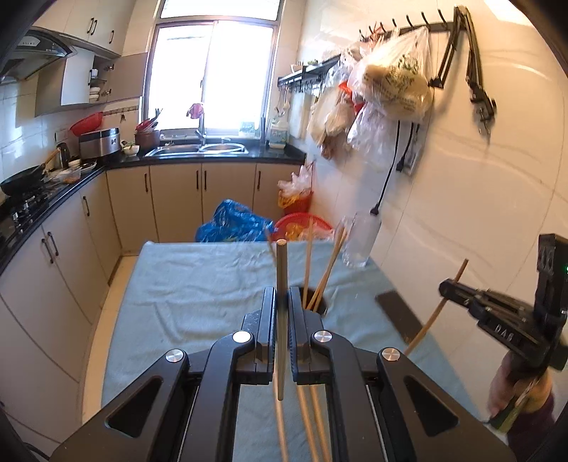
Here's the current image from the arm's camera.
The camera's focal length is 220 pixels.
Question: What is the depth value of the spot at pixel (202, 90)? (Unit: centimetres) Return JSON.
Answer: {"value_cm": 149.6}

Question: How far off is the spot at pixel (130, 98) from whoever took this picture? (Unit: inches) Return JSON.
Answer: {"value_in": 48.8}

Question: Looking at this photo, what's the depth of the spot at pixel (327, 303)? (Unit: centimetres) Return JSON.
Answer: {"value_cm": 49.0}

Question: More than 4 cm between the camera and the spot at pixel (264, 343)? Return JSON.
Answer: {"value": true}

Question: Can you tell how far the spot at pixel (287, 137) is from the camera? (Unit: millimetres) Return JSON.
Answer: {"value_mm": 1723}

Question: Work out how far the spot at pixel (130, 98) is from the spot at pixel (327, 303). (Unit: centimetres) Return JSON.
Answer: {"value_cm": 208.8}

